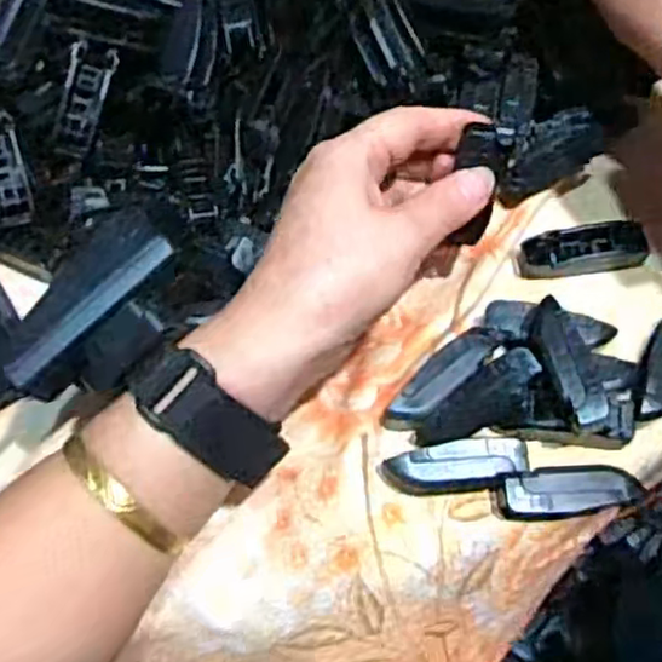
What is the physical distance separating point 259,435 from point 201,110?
0.153 metres

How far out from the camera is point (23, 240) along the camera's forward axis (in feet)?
1.234

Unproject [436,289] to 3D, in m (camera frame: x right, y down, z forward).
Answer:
(0.047, -0.018, 0.378)

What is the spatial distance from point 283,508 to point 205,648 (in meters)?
0.058

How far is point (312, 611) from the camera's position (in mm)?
333

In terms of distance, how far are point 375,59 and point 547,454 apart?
183 mm

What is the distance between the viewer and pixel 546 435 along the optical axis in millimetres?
347

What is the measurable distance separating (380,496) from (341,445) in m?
0.025

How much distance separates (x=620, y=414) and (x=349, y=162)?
0.148 meters

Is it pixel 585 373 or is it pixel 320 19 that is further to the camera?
pixel 320 19

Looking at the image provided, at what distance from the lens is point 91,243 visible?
0.365m

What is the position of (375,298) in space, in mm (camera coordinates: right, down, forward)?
(15, -11, 292)

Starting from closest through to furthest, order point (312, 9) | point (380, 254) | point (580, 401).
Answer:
point (380, 254)
point (580, 401)
point (312, 9)

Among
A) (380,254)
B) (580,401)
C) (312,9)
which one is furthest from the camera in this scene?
(312,9)

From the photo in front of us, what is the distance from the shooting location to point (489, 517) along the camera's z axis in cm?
33.7

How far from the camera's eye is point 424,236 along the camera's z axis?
30.1cm

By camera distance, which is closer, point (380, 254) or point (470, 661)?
point (380, 254)

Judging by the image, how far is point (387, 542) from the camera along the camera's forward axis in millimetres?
337

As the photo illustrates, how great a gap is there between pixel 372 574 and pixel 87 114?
225 millimetres

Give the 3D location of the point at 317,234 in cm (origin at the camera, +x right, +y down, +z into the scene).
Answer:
(-0.4, -3.3, 28.9)

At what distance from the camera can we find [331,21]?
1.216ft

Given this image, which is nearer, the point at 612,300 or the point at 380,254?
the point at 380,254

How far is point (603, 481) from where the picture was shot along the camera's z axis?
329mm
